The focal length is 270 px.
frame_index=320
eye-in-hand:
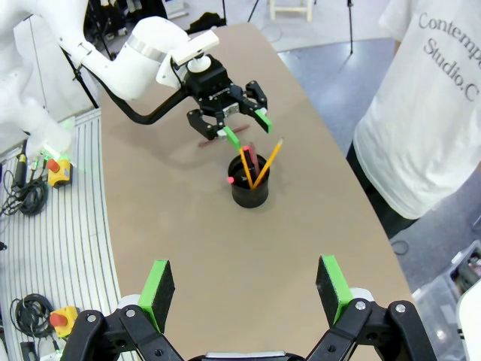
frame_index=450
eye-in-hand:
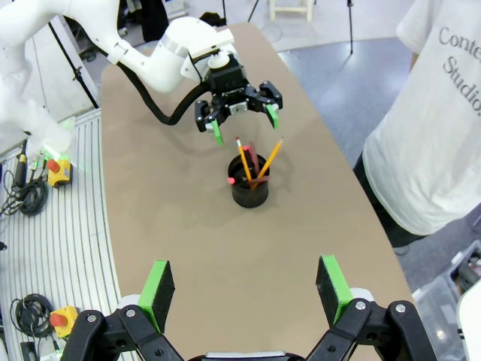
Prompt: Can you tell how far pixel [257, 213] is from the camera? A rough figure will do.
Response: 60 cm

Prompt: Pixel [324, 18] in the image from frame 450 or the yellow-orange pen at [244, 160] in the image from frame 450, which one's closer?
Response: the yellow-orange pen at [244, 160] in the image from frame 450

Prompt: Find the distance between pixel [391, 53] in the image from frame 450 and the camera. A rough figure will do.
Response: 219 cm

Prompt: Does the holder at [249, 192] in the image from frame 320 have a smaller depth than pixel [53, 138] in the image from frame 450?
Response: yes

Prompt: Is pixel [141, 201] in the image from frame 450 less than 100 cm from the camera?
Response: yes

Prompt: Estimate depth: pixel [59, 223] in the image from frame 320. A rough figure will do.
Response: 77 cm

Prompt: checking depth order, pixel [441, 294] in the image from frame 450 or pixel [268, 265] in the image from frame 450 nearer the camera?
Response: pixel [268, 265] in the image from frame 450

